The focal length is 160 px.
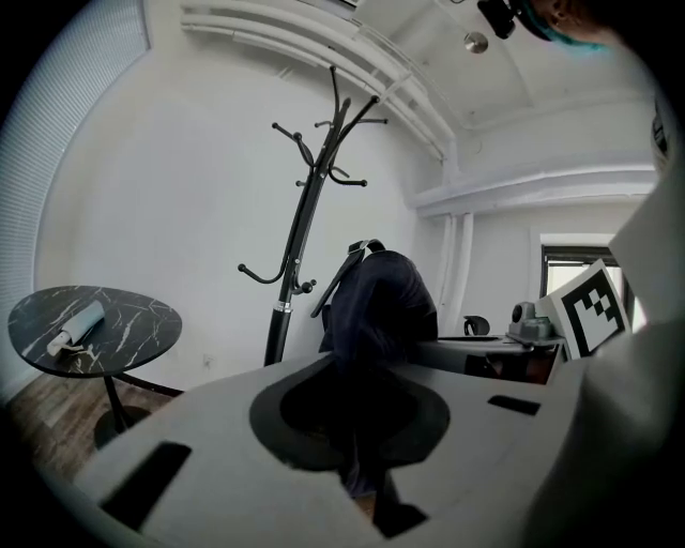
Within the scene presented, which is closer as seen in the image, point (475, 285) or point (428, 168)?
point (475, 285)

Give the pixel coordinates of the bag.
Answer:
(378, 306)

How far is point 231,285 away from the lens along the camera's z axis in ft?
2.780

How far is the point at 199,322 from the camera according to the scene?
75.8cm

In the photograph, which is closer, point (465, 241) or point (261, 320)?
point (261, 320)

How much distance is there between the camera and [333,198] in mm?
1125

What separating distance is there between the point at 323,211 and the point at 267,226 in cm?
40.2

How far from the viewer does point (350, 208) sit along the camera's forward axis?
1.200m

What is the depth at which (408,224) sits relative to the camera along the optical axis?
5.059 ft

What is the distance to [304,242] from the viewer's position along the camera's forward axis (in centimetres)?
40.5

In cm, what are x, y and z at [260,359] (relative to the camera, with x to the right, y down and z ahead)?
(-55.0, 57.9, 93.8)

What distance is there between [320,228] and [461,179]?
50.04 inches

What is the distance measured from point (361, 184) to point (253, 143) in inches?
37.77

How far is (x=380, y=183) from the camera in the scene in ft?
4.372

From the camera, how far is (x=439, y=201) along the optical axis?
1.366m

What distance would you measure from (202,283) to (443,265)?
1863mm

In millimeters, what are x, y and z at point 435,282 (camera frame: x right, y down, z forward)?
(904, 92, 1461)

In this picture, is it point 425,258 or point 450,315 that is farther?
point 425,258
